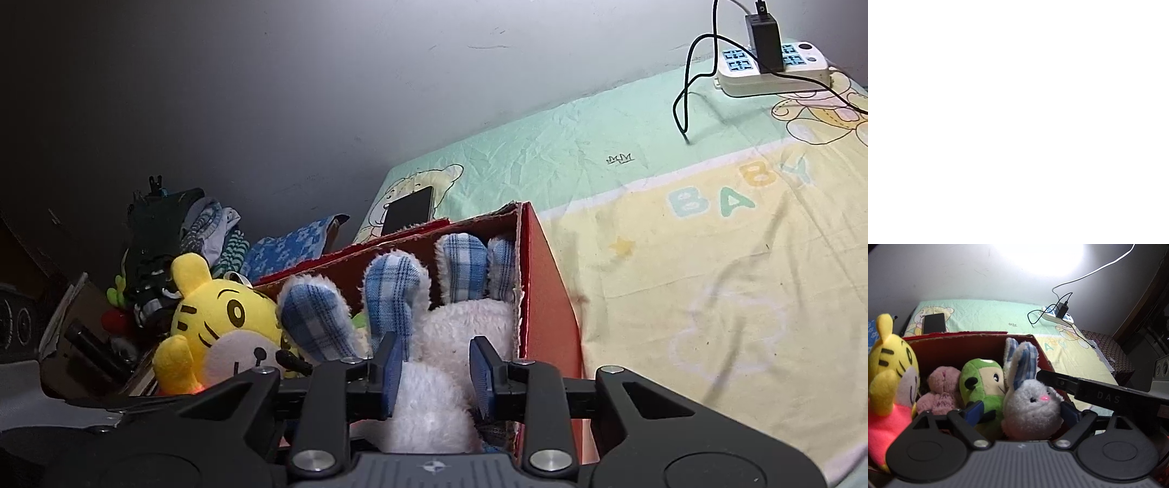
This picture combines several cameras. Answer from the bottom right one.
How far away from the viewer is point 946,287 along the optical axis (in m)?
0.44

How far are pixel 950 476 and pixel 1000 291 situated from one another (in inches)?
26.14

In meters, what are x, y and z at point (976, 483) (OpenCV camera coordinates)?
(-0.016, 0.040, 0.034)

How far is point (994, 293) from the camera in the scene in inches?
22.00

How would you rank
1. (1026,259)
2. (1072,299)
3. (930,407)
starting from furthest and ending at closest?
(1072,299) > (1026,259) > (930,407)

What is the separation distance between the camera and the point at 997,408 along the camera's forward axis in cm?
16.7

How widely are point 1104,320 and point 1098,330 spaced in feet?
0.39

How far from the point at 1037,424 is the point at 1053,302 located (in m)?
0.75

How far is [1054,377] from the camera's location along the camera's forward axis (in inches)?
6.06

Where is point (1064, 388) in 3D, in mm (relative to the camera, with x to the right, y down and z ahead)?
(44, 21, 143)

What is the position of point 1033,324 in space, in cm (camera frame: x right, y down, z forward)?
(4.1, -18.2, 55.2)

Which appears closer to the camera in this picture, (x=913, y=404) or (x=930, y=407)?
(x=913, y=404)

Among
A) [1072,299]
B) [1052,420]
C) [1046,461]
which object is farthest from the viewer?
[1072,299]

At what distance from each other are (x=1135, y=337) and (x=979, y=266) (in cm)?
264.4

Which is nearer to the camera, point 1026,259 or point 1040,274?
point 1026,259

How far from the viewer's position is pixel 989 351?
0.25 m

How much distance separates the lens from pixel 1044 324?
1.921 ft

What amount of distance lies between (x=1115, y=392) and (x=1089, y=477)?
7.7 cm

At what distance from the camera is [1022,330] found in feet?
1.63

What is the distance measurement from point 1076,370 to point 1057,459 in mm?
447

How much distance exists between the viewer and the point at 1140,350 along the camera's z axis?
6.071 ft

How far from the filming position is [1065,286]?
2.144 ft

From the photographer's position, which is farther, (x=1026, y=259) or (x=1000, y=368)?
(x=1026, y=259)
